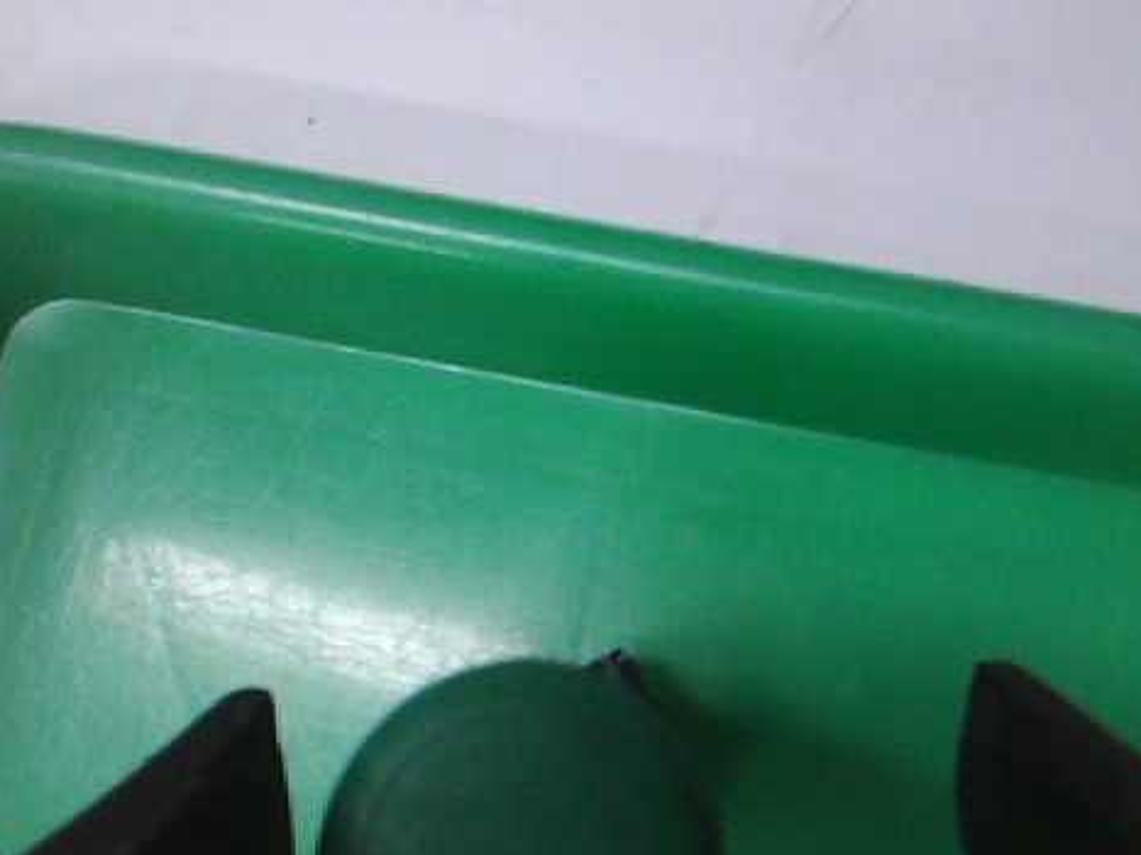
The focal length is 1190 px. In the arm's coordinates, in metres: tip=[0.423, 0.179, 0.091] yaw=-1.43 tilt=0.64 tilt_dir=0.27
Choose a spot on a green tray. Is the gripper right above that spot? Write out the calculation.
Green tray: at (819, 487)
Going straight down, the gripper lands at: (637, 768)
Offset right in the picture ≈ 0.024 m
Offset up in the picture ≈ 0.041 m
Picture right, in the arm's axes = (cos(yaw), sin(yaw)) = (cos(-1.43), sin(-1.43)) = (0.140, -0.990)
Picture up, in the arm's axes = (-sin(yaw), cos(yaw)) = (0.990, 0.140)
Move = offset right · picture right + offset up · picture up = 0.024 · (0.140, -0.990) + 0.041 · (0.990, 0.140) = (0.044, -0.018) m
Target = tip + move = (0.423, 0.179) + (0.044, -0.018) = (0.467, 0.161) m
Distance to move = √(0.044² + (-0.018)²) = 0.048 m
Lined up (within 0.02 m)? 0.048 ≥ 0.02, so no
